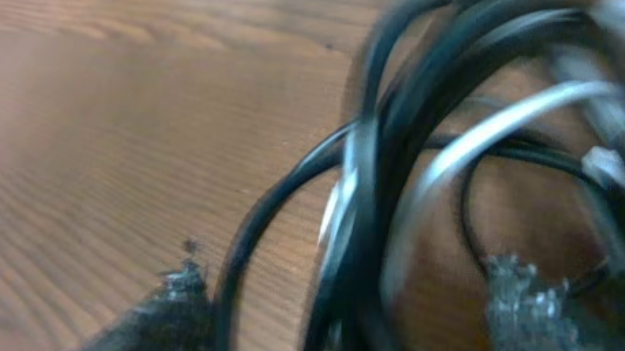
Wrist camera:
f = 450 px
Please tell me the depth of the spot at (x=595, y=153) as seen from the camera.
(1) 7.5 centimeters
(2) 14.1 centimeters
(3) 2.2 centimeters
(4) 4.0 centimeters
(2)
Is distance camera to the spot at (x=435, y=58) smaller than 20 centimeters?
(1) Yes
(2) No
(1)
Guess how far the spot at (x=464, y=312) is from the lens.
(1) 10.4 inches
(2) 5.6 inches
(2)
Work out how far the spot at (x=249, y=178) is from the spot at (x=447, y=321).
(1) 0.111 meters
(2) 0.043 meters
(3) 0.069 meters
(1)
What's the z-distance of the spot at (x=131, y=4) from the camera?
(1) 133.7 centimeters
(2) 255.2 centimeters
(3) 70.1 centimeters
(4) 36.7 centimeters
(4)
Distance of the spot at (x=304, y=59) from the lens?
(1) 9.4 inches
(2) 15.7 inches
(1)
